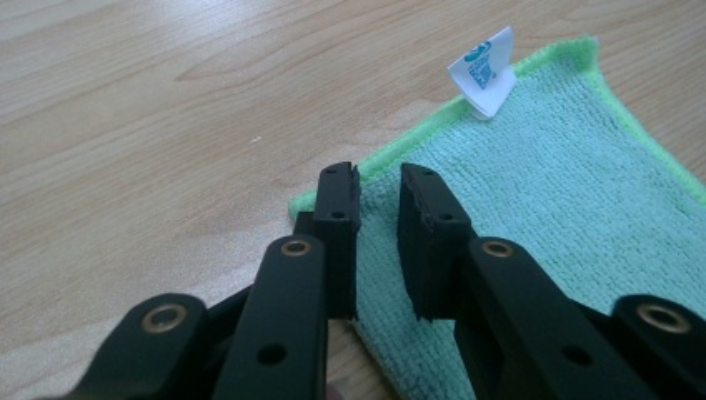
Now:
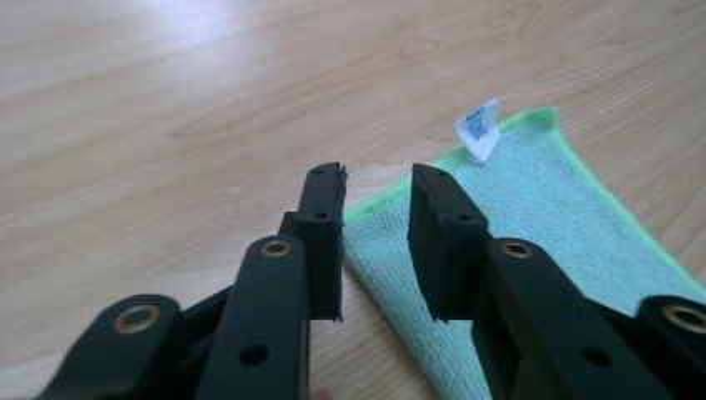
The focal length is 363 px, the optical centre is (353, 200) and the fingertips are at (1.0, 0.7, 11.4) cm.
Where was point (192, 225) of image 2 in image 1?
[209, 181]
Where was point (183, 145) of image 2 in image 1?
[194, 90]
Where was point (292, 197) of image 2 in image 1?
[323, 144]
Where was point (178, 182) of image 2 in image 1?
[191, 132]
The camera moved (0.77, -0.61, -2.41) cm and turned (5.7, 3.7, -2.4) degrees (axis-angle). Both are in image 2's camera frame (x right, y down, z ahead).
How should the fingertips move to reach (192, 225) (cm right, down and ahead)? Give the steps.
In image 1: (209, 181)
Lens distortion: small
Without the rotation = (209, 181) rotated by (-5.7, -3.7, 2.4) degrees = (181, 210)
Disparity in y = 210 − 225 = -15 px
Pixels from centre = 210 − 200 = 10 px
Depth = (focal length × move down − pixels from centre × move ahead) / disparity = (363 × (-0.61) − 10 × (-2.41)) / (-15) = (-221.43 − (-24.1)) / (-15) = -197.33 / (-15) = 13.2 cm
Right of the camera = (x − centre x) × depth / focal length = (192 − 353) × 13.2 / 363 = -5.9 cm
Down from the camera = (y − centre y) × depth / focal length = (225 − 200) × 13.2 / 363 = 0.9 cm
From the fingertips = (right, down, depth) − fingertips = (-5.9, 0.9, 13.2) − (1.0, 0.7, 11.4) = (-6.9, 0.2, 1.8) cm
Would the fingertips close on that exact spot? no
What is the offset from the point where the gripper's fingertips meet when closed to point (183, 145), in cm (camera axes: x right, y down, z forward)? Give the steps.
In image 1: (194, 90)
Lens distortion: small
Without the rotation = (194, 90) rotated by (-5.7, -3.7, 2.4) degrees = (174, 119)
Disparity in y = 119 − 145 = -26 px
Pixels from centre = 119 − 200 = -81 px
Depth = (focal length × move down − pixels from centre × move ahead) / disparity = (363 × (-0.61) − (-81) × (-2.41)) / (-26) = (-221.43 − 195.21) / (-26) = -416.64 / (-26) = 16.0 cm
Right of the camera = (x − centre x) × depth / focal length = (183 − 353) × 16.0 / 363 = -7.5 cm
Down from the camera = (y − centre y) × depth / focal length = (145 − 200) × 16.0 / 363 = -2.4 cm
From the fingertips = (right, down, depth) − fingertips = (-7.5, -2.4, 16.0) − (1.0, 0.7, 11.4) = (-8.5, -3.1, 4.6) cm
Would the fingertips close on that exact spot? no
